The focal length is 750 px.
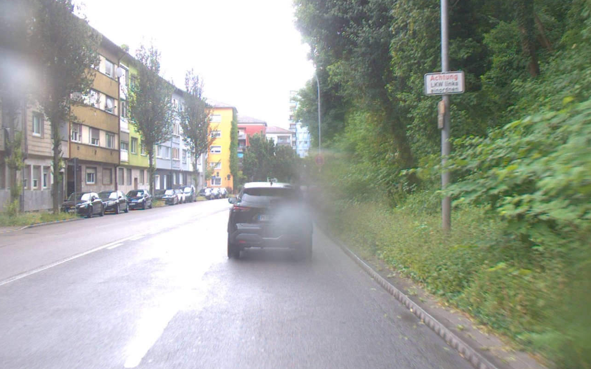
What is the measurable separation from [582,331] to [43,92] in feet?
119

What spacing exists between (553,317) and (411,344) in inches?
81.4

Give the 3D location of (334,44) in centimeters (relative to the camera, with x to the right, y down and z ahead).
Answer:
(134, -460, 2561)

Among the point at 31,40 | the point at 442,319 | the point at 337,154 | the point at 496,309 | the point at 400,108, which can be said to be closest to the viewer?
the point at 496,309

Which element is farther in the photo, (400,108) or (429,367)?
(400,108)

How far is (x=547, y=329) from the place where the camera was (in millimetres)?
5761

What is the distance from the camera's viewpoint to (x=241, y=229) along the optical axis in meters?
14.9

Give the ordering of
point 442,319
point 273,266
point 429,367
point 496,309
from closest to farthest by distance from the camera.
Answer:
1. point 429,367
2. point 496,309
3. point 442,319
4. point 273,266

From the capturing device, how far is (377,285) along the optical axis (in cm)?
1220

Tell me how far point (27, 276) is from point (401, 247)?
6473mm

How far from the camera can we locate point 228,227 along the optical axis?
14903mm

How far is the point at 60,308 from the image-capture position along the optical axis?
9491 mm

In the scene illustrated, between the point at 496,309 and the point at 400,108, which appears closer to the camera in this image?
the point at 496,309

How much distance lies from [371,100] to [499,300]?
17.2 meters

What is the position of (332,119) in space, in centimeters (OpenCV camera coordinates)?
(283, -481, 5828)

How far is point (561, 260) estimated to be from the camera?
6.93m

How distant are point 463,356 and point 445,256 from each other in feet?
12.1

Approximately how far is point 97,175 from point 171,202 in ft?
30.0

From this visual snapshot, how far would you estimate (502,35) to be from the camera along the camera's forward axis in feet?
143

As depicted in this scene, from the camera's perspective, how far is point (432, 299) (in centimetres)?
975

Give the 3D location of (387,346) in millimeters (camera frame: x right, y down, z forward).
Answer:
(912, 1532, 7427)

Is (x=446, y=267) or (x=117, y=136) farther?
(x=117, y=136)

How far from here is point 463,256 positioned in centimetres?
984
